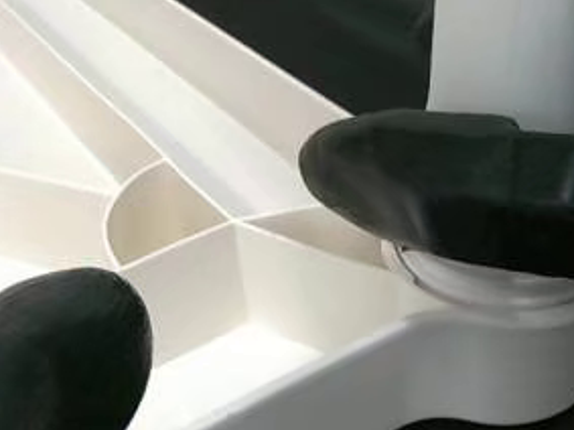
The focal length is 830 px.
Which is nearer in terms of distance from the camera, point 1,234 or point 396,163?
point 396,163

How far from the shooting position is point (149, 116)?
256 millimetres

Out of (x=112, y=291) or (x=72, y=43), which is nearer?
(x=112, y=291)

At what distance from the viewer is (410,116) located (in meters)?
0.14

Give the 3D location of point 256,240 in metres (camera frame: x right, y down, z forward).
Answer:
(-0.007, 0.006, 0.183)

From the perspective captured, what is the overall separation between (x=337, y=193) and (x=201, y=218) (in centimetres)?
6.2

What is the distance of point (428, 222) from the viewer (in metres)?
0.14

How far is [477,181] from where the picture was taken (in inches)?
5.02

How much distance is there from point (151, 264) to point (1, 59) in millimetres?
176

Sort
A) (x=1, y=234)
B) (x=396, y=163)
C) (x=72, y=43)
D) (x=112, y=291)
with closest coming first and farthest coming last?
(x=112, y=291), (x=396, y=163), (x=1, y=234), (x=72, y=43)

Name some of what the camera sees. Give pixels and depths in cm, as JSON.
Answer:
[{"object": "corner socket", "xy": [510, 339], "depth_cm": 15.8}]

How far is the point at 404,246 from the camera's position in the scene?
14.7 cm

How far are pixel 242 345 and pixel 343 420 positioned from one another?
3.8 cm

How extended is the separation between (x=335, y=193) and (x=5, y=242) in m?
0.11

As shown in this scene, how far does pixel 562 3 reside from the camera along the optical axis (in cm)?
13.1

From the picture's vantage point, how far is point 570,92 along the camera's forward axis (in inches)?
5.41

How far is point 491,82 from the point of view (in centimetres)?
14.0

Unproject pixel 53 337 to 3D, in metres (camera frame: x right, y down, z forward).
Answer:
(-0.022, 0.012, 0.079)
